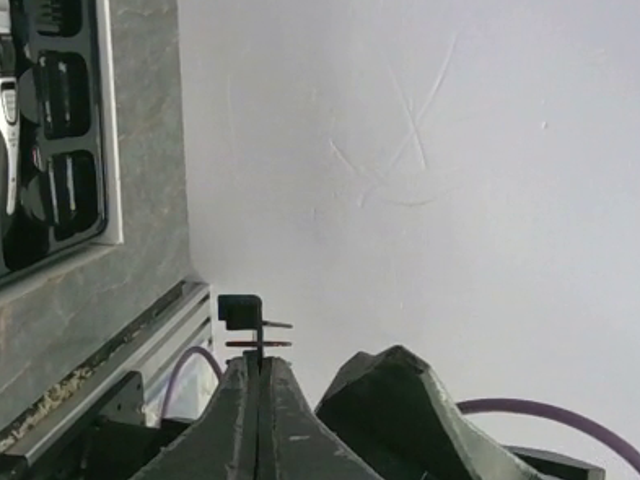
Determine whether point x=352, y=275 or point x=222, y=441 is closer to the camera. Point x=222, y=441.
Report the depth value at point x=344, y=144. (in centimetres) 75.6 centimeters.
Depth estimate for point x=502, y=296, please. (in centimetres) 76.8 centimeters.
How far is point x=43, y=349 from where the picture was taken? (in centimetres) 50.4 centimeters.
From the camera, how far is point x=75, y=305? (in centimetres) 54.7 centimeters.
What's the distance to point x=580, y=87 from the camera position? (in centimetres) 70.1 centimeters.
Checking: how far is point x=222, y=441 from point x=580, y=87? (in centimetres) 68.4 centimeters.
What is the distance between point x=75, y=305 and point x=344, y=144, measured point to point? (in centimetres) 33.9 centimeters.
